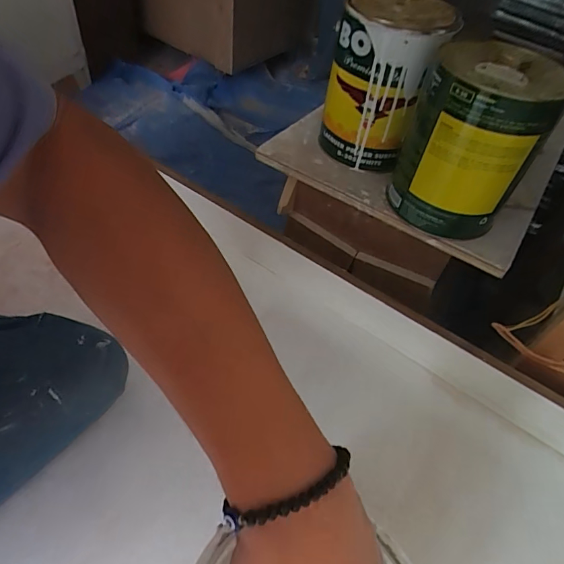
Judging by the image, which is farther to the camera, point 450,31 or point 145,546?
point 450,31

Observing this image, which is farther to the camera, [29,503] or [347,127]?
[347,127]

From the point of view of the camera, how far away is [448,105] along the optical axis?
1.630 feet

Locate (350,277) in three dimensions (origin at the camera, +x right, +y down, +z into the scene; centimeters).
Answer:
(10.1, -0.6, 62.9)

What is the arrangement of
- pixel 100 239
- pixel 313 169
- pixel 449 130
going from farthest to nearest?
pixel 313 169, pixel 449 130, pixel 100 239

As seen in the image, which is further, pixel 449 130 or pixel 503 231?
pixel 503 231

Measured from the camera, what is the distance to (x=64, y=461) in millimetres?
494

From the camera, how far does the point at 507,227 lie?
632 millimetres

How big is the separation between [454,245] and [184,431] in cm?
44.5

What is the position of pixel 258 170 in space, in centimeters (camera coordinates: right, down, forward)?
(-8.2, -38.6, 147.6)

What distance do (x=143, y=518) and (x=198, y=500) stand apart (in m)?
0.06

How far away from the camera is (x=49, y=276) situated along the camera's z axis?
0.66 metres

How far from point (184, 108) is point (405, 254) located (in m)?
1.41

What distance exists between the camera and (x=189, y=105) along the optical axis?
5.794ft

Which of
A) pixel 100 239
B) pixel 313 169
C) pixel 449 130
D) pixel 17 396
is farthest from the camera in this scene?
pixel 313 169

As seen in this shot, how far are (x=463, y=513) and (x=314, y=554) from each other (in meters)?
0.41

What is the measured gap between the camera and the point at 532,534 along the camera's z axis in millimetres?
489

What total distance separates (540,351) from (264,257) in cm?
40.7

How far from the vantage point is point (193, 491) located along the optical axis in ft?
1.61

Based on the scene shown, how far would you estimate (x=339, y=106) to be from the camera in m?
0.65

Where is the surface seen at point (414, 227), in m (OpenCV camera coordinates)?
(0.189, -0.078, 0.612)

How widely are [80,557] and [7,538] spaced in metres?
0.08

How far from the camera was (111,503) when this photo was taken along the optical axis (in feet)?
1.57
